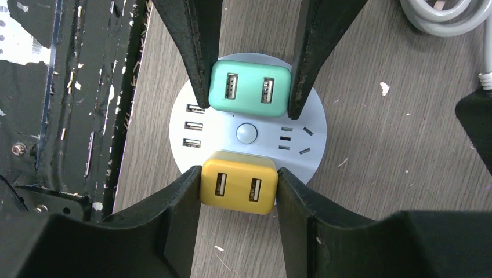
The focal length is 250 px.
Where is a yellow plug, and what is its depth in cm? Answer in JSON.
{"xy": [239, 176], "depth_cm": 12.6}
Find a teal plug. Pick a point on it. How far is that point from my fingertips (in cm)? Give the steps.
Where the fingertips would meet: pixel (237, 172), depth: about 14.9 cm
Teal plug: pixel (250, 86), depth: about 12.1 cm
Ahead = object depth - fingertip depth = 12.1 - 14.9 = -2.8 cm
Right of the fingertips: about 0.7 cm
Down from the fingertips: about -4.5 cm
Straight-line distance = sqrt(ahead^2 + right^2 + down^2) = sqrt((-2.8)^2 + 0.7^2 + (-4.5)^2) = 5.3 cm
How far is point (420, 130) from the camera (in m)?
0.192
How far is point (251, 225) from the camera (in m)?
0.207
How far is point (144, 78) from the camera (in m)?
0.201
